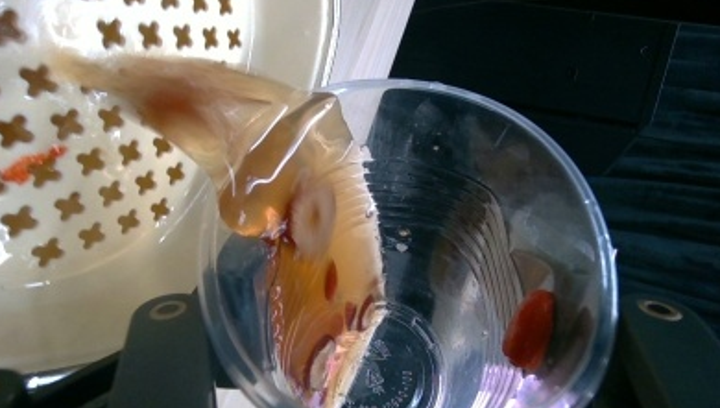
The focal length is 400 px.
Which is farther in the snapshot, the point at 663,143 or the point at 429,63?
the point at 663,143

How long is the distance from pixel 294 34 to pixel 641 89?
1679mm

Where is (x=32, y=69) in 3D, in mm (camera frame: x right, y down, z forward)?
(-72, -29, 85)

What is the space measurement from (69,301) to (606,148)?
1.856 m

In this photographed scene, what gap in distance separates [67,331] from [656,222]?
258.1cm

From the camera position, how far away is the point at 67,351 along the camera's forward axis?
0.088 metres

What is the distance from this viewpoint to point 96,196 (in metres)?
0.106

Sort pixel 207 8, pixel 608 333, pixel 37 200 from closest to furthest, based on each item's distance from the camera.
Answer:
pixel 608 333
pixel 37 200
pixel 207 8

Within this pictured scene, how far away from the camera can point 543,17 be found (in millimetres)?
1528

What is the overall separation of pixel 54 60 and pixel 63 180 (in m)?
0.028

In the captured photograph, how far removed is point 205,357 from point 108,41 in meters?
0.085

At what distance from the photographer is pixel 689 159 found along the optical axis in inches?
79.42

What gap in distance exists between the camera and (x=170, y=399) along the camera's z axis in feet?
0.168

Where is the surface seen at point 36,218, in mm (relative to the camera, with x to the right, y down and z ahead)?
(-78, 4, 93)

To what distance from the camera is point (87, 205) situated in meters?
0.104

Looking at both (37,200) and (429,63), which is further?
(429,63)

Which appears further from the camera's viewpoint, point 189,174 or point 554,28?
point 554,28

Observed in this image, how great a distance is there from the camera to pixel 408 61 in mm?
1760

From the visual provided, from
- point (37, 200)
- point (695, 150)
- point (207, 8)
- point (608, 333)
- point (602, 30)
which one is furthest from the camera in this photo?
point (695, 150)

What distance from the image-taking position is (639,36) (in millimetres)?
1421

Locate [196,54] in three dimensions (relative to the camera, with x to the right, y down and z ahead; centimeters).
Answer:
(-5.1, -4.7, 12.4)

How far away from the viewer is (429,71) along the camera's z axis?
173.0 centimetres

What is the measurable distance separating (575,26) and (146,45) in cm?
173.4
